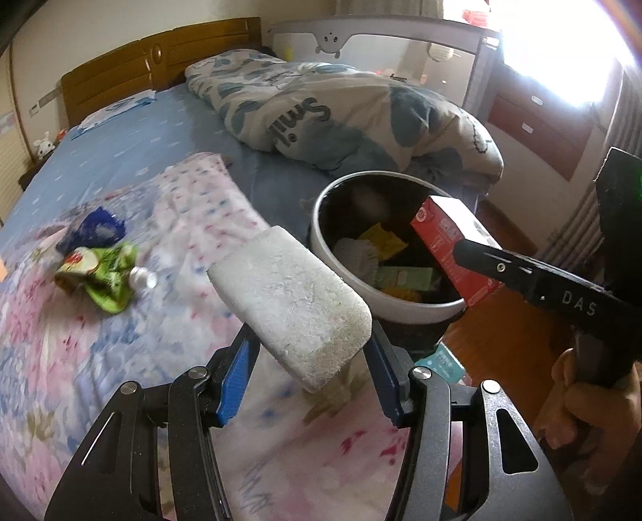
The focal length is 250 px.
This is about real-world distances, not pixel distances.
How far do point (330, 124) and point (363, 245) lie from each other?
0.230 meters

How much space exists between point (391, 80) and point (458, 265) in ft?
1.524

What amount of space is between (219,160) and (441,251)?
366 millimetres

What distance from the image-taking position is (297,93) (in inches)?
15.28

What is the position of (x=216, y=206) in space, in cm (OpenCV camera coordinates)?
(-11.1, -6.8, 27.6)

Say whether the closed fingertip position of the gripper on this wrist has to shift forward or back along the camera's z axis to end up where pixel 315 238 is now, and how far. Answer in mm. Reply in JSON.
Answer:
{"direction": "forward", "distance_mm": 94}

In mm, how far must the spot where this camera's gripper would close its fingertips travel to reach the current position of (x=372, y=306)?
84

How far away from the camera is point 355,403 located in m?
0.147

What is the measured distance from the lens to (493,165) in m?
0.426

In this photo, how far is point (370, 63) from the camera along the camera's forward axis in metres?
0.803

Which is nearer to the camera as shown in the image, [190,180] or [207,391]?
[207,391]

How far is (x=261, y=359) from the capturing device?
0.545ft

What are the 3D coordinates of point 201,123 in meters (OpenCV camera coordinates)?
(-0.384, -0.494, 0.714)

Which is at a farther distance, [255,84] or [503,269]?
[255,84]

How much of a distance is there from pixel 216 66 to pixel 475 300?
1939mm

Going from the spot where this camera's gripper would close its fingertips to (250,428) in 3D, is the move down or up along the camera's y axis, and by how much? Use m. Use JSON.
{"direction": "down", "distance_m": 0.074}

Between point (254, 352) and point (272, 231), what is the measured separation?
6.2cm

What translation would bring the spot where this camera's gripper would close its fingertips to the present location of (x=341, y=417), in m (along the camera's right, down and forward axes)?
(0.022, 0.068, 0.011)

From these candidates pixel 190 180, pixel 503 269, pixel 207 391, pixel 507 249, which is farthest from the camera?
pixel 507 249

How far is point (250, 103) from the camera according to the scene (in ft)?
1.817

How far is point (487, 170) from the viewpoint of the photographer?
1.432 ft

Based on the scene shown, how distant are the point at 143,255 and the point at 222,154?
39.7 centimetres

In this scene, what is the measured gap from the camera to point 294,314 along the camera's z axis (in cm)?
10.4

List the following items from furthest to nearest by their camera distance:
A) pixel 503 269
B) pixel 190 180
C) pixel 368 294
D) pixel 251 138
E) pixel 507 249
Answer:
pixel 507 249
pixel 251 138
pixel 190 180
pixel 368 294
pixel 503 269

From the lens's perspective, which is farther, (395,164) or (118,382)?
(395,164)

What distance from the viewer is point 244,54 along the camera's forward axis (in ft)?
4.209

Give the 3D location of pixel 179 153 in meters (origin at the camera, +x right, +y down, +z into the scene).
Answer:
(-0.356, -0.300, 0.560)
